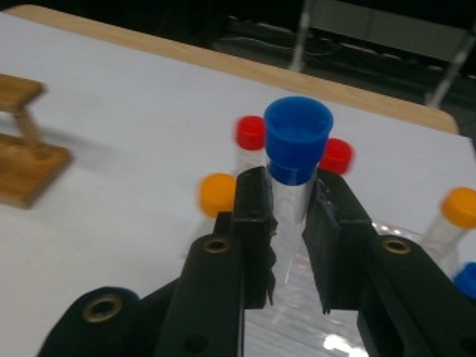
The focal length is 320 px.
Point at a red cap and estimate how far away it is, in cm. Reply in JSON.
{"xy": [250, 127], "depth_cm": 17.9}
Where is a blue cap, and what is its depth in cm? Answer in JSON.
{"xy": [298, 118], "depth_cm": 7.0}
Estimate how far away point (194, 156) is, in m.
0.342
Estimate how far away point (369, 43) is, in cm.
200.2
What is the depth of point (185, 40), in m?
1.633
